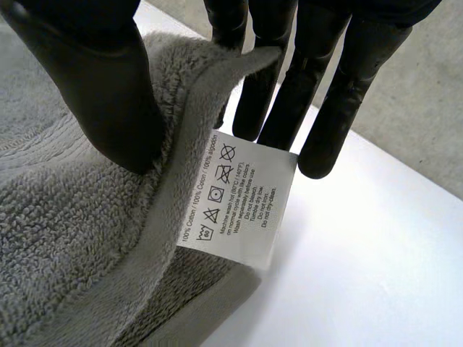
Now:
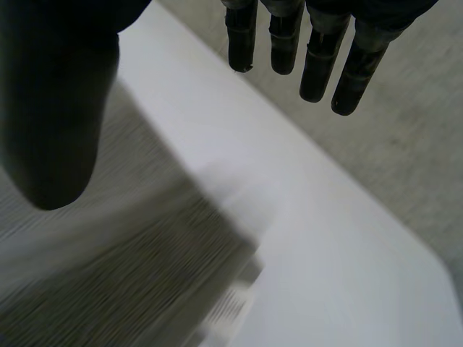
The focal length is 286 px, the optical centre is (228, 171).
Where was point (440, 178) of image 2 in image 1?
out of view
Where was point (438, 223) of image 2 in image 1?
out of view
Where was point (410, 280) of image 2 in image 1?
out of view
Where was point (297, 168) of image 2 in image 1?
[359, 171]
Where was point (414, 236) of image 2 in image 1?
out of view
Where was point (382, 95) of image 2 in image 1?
[446, 74]
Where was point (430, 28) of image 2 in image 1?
out of view
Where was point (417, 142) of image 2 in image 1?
out of view
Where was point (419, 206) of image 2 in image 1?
out of view
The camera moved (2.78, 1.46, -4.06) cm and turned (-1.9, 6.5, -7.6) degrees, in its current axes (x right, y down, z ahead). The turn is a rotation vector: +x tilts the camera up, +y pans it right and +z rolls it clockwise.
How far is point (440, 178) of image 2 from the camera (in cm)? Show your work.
Same point in image 1: out of view, so can't triangulate
Depth by eye ≈ 51.3 cm
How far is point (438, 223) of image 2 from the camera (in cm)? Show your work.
Same point in image 1: out of view, so can't triangulate
Depth by eye ≈ 53.6 cm
